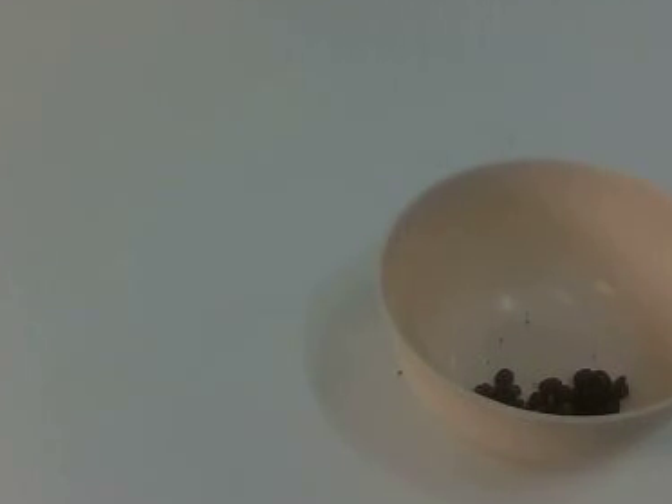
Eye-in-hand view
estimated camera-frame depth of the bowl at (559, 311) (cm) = 52
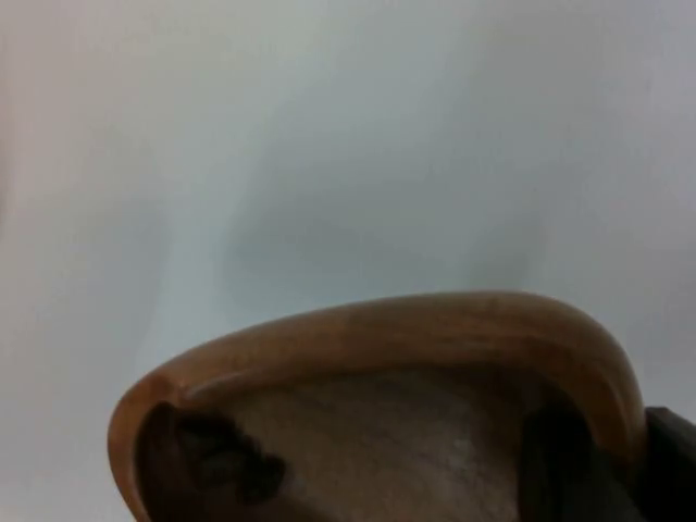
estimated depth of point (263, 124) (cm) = 23
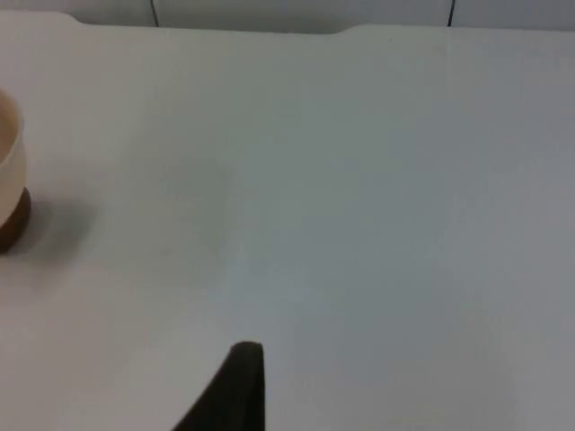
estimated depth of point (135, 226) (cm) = 52
